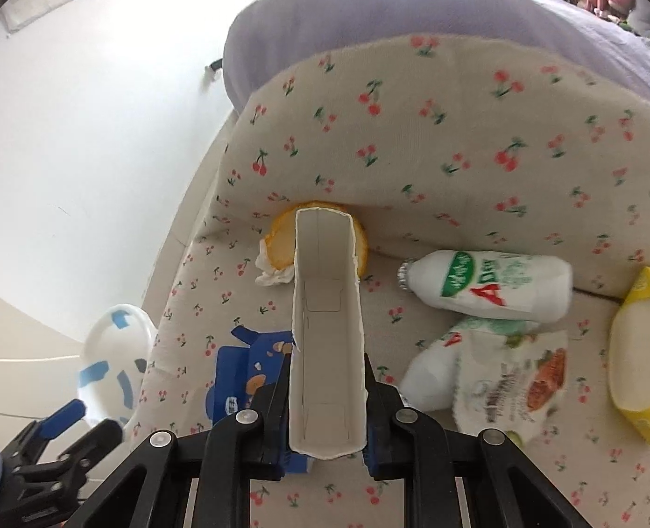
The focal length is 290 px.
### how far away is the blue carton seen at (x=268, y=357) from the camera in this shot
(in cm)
19.1 cm.

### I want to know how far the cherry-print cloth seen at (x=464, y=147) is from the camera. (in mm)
124 mm.

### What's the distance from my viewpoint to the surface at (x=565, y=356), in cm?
12.9 cm.

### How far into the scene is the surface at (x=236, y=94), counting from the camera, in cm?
21.0 cm.

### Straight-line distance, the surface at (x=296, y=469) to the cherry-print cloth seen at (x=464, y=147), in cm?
20.7 cm.

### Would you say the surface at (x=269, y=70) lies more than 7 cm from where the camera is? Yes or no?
Yes.

